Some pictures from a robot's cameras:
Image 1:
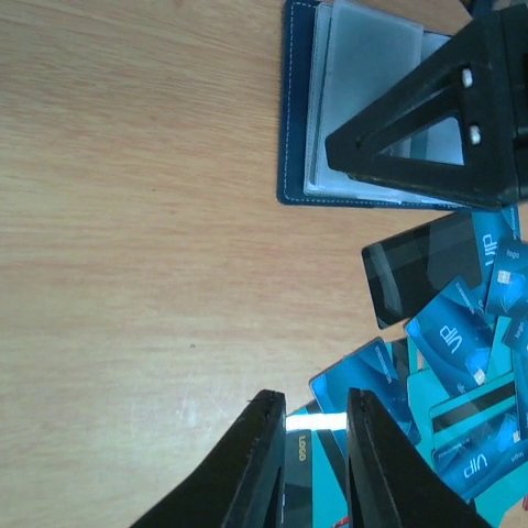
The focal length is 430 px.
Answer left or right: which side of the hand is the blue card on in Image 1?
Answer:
right
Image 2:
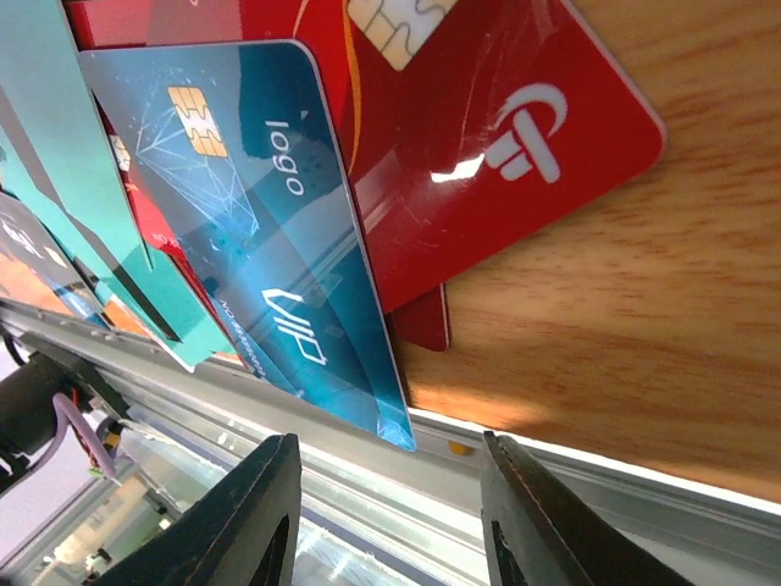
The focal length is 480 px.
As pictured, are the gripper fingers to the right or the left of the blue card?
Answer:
right
